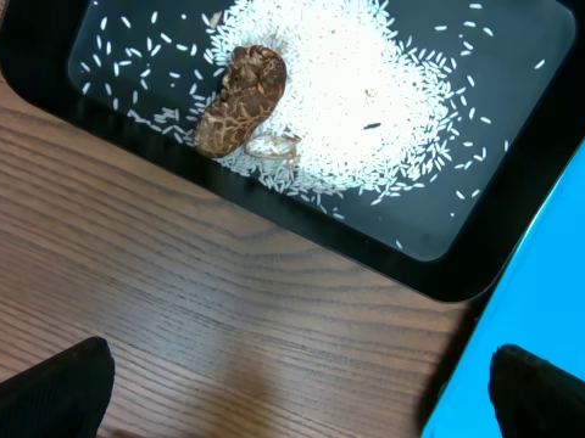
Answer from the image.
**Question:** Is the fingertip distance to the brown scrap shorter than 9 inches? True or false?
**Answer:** True

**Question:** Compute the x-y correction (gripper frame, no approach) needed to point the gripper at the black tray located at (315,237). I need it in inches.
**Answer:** Right: 0.3 inches, down: 1.3 inches

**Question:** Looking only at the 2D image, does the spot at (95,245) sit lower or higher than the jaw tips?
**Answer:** Higher

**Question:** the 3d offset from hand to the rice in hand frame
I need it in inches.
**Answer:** Right: 1.4 inches, up: 1.4 inches, forward: 6.4 inches

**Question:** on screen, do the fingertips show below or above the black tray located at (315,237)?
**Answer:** Below

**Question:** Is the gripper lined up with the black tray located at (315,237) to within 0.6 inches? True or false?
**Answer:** False

